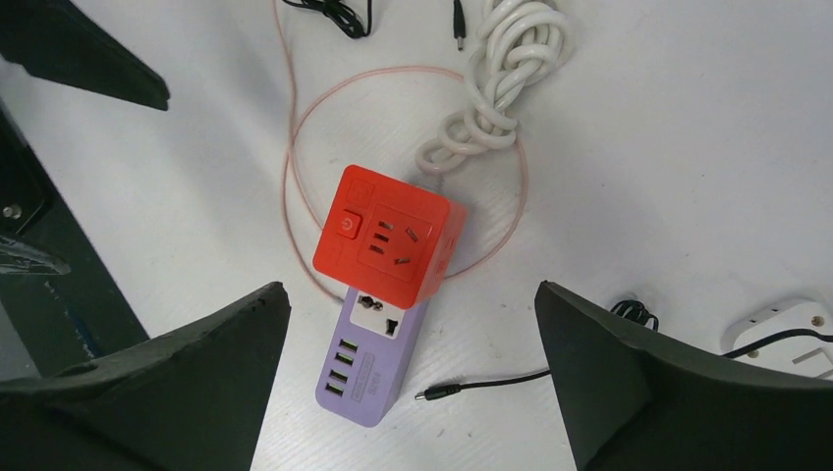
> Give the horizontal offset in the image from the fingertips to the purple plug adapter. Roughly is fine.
Left: 2cm.
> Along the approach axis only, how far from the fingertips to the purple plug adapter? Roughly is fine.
Approx. 5cm.
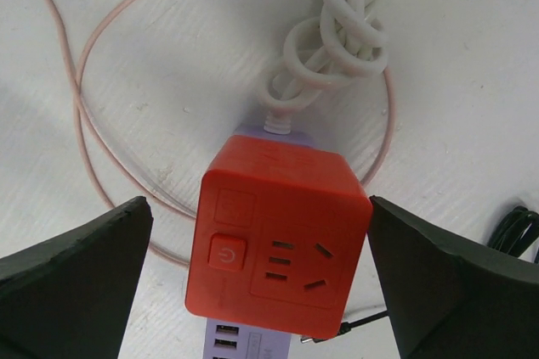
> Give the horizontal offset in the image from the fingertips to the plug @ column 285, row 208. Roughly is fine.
Right: 1cm.
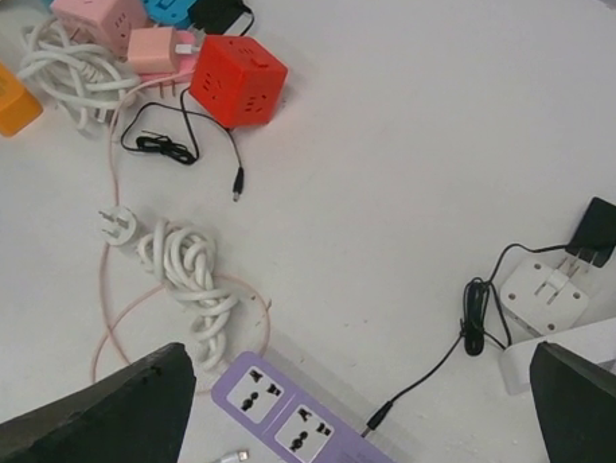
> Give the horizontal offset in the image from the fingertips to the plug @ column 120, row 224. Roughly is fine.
Left: 21cm.
